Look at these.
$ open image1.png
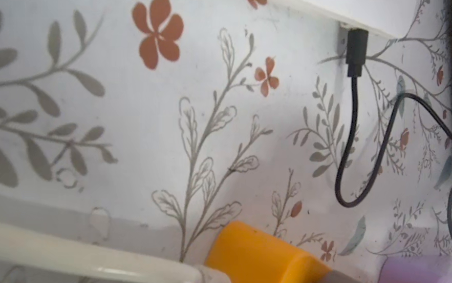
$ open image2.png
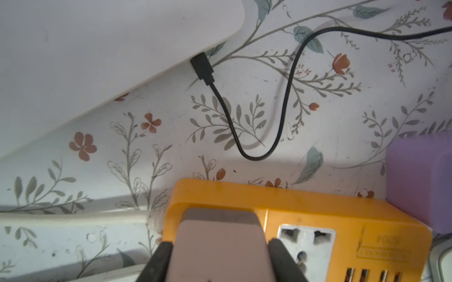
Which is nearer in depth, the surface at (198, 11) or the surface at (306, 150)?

the surface at (198, 11)

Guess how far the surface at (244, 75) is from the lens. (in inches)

4.9 inches

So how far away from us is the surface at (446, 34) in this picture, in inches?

4.9 inches

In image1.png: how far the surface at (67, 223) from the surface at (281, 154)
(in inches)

2.9 inches

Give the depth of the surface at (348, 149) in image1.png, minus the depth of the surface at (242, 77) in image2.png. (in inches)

0.8 inches

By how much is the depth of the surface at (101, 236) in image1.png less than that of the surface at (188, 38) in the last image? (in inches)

1.1 inches

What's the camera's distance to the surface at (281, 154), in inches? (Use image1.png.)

4.8 inches

